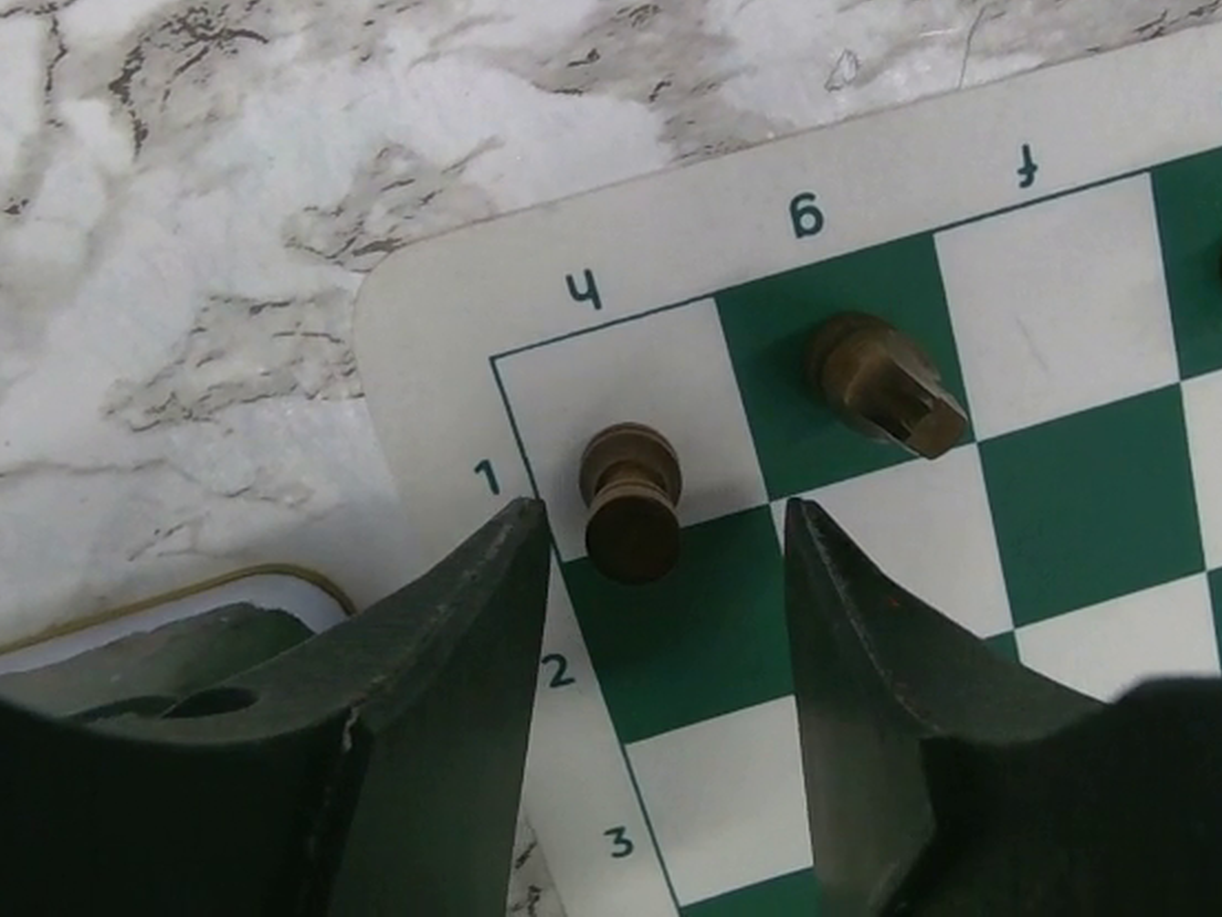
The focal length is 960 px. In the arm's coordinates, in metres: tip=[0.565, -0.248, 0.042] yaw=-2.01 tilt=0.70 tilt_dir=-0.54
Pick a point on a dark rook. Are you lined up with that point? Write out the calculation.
Dark rook: pixel (628, 498)
Where the gripper would land if it went straight down: (664, 519)
Offset right in the picture: about -0.006 m
Offset up in the picture: about 0.007 m
Picture right, in the arm's axes = (cos(yaw), sin(yaw)) = (cos(-2.01), sin(-2.01)) = (-0.425, -0.905)
Picture up, in the arm's axes = (-sin(yaw), cos(yaw)) = (0.905, -0.425)
Move = offset right * picture right + offset up * picture up = -0.006 * (-0.425, -0.905) + 0.007 * (0.905, -0.425) = (0.009, 0.002) m
Target = tip + move = (0.565, -0.248) + (0.009, 0.002) = (0.574, -0.246) m
Length of the move = sqrt(0.009^2 + 0.002^2) = 0.009 m
Lined up (within 0.02 m)? 0.009 < 0.02, so yes
